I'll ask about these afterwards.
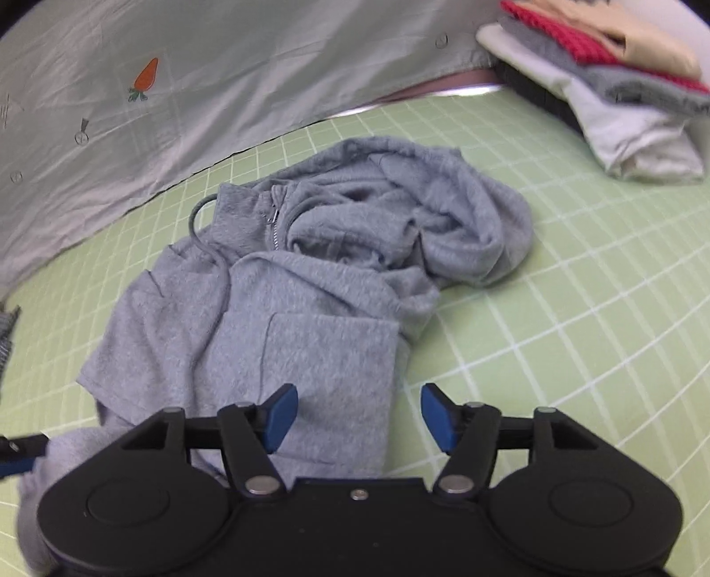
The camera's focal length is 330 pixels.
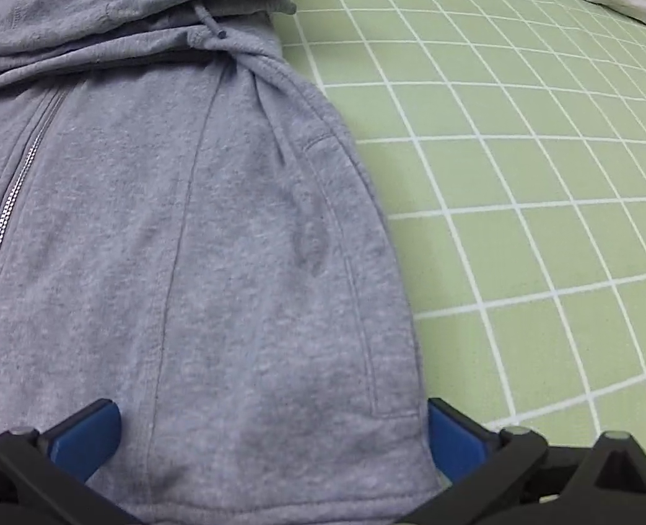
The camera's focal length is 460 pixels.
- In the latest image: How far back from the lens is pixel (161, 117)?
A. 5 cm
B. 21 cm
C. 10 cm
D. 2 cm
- B
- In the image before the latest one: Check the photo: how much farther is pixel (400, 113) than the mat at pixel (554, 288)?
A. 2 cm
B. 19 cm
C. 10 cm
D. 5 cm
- B
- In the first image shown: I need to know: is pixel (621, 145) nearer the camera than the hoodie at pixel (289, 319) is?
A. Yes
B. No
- B
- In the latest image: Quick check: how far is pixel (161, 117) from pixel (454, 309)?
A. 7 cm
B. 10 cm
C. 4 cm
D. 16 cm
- D
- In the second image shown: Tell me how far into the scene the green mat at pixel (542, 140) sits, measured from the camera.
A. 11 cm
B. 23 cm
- B
